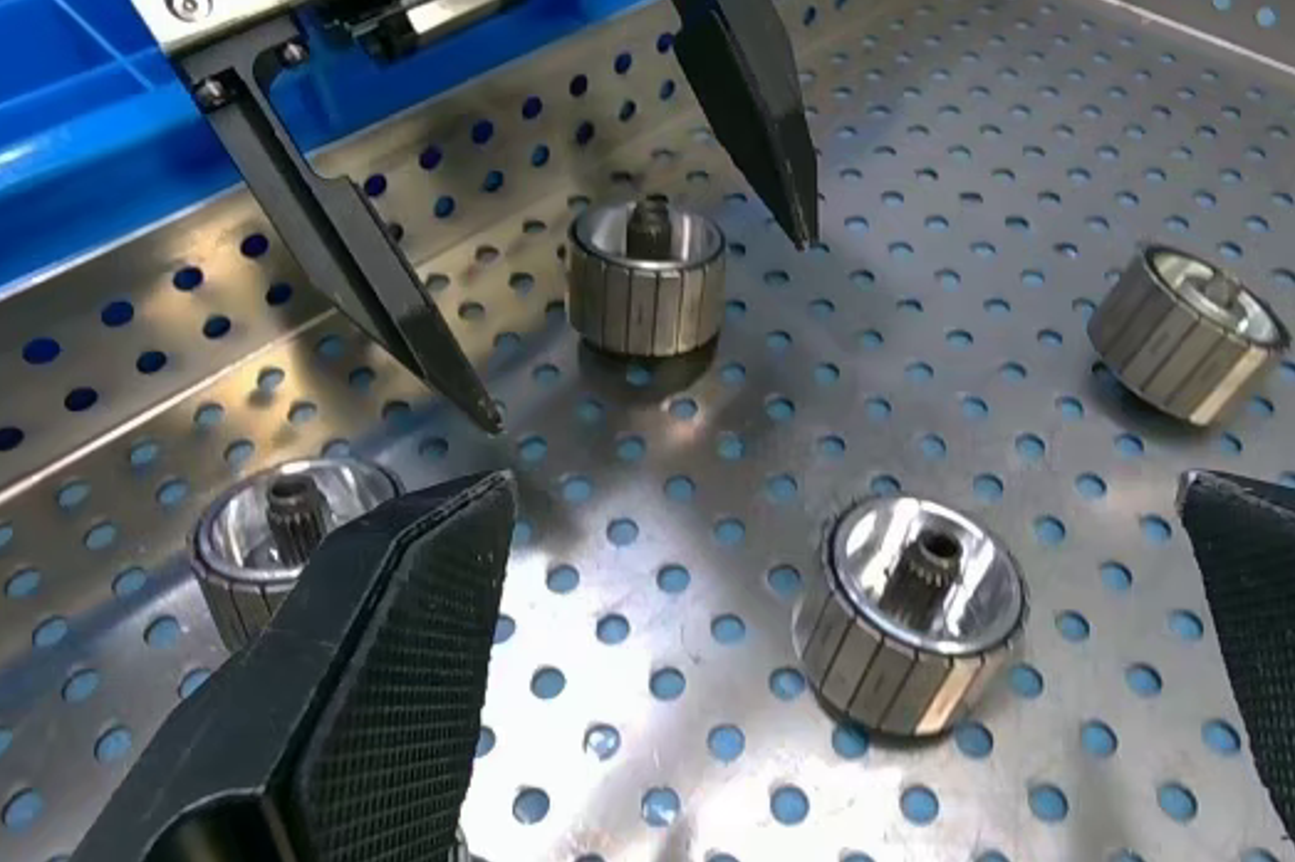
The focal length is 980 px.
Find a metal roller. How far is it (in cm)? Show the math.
Position in the image: (1182, 330)
Edges: (1119, 278), (1247, 391)
Apparent span = √((1247 - 1119)² + (391 - 278)²) = 171 px
True span ≈ 3.5 cm
Depth = focal length · true span / apparent span = 980 · 3.5 / 171 = 20.1 cm
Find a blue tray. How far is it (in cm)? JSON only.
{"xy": [77, 130], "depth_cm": 18.5}
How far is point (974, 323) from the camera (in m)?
0.237
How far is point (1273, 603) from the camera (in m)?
0.083
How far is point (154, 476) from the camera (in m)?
0.201
